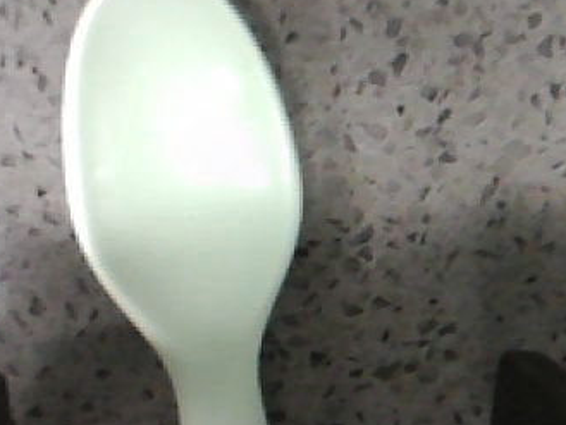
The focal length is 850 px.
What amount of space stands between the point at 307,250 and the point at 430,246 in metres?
0.019

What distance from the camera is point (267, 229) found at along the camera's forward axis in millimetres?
119

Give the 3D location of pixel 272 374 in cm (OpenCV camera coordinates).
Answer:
(-0.2, 2.5, 13.1)

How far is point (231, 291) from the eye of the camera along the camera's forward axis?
4.68 inches

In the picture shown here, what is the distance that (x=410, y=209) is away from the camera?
13.0 centimetres

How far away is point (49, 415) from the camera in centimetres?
12.9

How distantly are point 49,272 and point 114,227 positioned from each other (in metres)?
0.016

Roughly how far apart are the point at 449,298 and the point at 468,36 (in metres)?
0.039

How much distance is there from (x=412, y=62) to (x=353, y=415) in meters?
0.054

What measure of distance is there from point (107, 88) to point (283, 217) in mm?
30

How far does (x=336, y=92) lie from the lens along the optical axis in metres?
0.128

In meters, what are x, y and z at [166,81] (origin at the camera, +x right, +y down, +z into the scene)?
(-0.016, -0.018, 0.115)

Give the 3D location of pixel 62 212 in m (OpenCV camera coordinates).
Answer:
(-0.033, 0.000, 0.127)

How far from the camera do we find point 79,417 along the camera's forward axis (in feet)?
0.426

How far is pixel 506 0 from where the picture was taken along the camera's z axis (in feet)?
0.421

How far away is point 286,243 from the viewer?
0.120 m

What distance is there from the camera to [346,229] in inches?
5.11

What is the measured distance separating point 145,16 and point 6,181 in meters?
0.034
